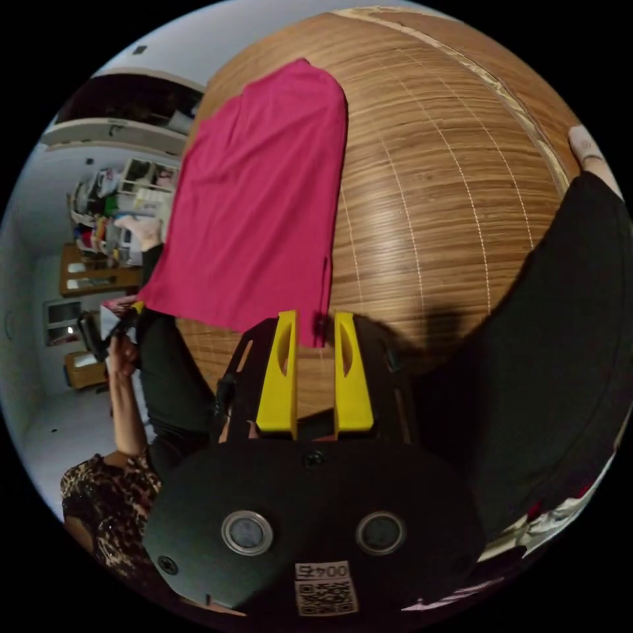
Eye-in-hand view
Give me the range from the camera to point x=385, y=313. I need it in centimeters.
22.0cm.

Point x=215, y=262 is how far from the camera, in centimeters?
36.0cm.

Is point x=430, y=295 farther from the camera than point x=345, y=299? Yes or no?
No.

Would you say point x=419, y=257 is behind point x=287, y=178, depth-wise, from the camera's view? Yes or no?
No.

From the camera, how far is point x=444, y=223, in centimeters?
16.4cm.

